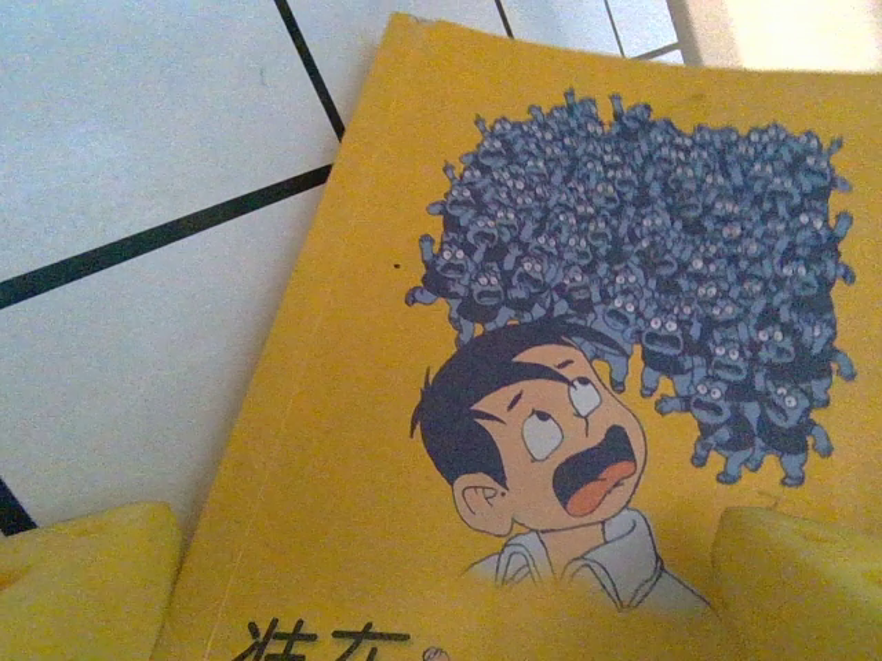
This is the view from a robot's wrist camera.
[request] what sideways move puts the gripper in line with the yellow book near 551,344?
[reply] right 2 cm
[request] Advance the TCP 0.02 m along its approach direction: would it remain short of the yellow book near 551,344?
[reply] yes
